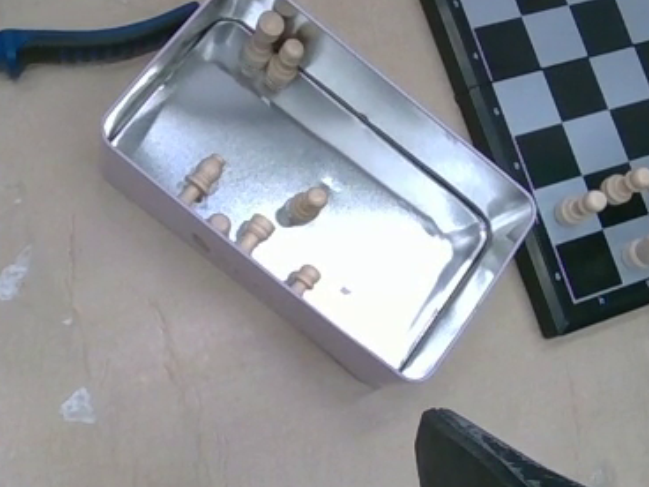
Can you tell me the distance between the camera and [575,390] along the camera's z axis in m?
0.431

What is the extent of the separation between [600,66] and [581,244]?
10.7cm

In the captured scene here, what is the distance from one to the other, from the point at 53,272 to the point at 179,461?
0.111 meters

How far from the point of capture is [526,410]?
0.420 meters

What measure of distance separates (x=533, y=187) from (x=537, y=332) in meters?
0.079

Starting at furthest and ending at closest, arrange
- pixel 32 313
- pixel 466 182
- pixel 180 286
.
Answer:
pixel 466 182 > pixel 180 286 > pixel 32 313

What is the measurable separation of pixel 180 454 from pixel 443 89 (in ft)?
0.816

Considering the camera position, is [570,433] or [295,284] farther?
[570,433]

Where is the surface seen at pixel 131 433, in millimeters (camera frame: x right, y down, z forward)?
(-94, 92, 356)

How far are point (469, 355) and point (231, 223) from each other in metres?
0.146

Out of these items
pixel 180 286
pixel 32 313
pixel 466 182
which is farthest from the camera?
pixel 466 182

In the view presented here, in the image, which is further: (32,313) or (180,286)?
(180,286)

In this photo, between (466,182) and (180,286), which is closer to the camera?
(180,286)

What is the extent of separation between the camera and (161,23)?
1.265 ft

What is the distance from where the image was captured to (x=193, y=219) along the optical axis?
350 mm

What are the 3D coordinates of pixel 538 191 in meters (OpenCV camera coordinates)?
(0.115, -0.028, 0.432)

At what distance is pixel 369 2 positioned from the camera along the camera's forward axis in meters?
0.446

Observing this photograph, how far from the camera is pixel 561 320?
420 mm

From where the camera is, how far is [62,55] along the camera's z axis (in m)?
0.377

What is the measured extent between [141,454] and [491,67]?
11.03 inches

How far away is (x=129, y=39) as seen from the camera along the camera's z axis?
379mm

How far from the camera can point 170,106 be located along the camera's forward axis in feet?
1.295

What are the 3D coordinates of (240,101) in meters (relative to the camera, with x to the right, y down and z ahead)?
(-0.045, -0.075, 0.407)
